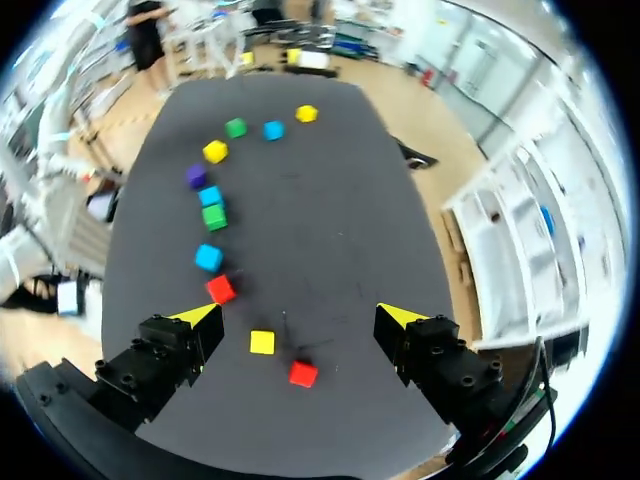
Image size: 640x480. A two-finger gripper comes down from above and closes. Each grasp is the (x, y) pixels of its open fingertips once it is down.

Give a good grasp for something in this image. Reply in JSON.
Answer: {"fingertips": [[185, 185], [210, 173]]}

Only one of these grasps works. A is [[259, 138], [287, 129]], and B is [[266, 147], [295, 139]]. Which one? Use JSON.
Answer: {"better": "A", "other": "misses"}

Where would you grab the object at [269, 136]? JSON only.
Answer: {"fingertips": [[260, 133], [287, 134]]}

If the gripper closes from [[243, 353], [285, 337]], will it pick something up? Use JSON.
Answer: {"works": true}

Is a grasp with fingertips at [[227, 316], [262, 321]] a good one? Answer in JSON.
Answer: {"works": false, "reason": "slips"}

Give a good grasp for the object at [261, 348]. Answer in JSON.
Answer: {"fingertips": [[244, 339], [280, 342]]}

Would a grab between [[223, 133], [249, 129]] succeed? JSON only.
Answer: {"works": true}

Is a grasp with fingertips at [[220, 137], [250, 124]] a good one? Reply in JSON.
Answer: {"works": true}

